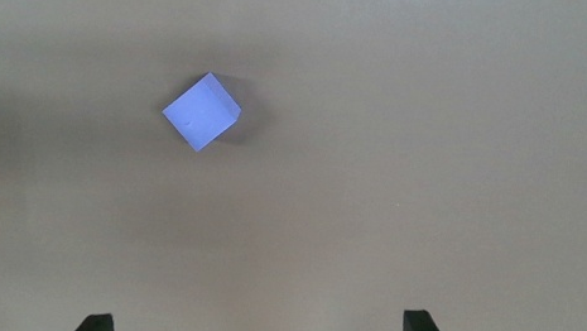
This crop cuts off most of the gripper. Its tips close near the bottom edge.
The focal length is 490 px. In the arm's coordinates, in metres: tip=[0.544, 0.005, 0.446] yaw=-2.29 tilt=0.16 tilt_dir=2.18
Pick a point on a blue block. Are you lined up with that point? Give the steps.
Blue block: at (206, 109)
Spot straight below the gripper: (294, 91)
Error right in the image ≈ -0.096 m
Error up in the image ≈ -0.010 m
Image right, in the arm's axes = (cos(yaw), sin(yaw)) = (cos(-2.29), sin(-2.29)) = (-0.659, -0.752)
Image up, in the arm's axes = (-sin(yaw), cos(yaw)) = (0.752, -0.659)
Move = error right × image right + error up × image up = -0.096 × (-0.659, -0.752) + (-0.010) × (0.752, -0.659) = (0.056, 0.079) m
New position = tip + move = (0.544, 0.005) + (0.056, 0.079) = (0.600, 0.084) m
Length of the move = √(0.056² + 0.079²) = 0.097 m
Lined up (within 0.02 m)? 0.097 ≥ 0.02, so no
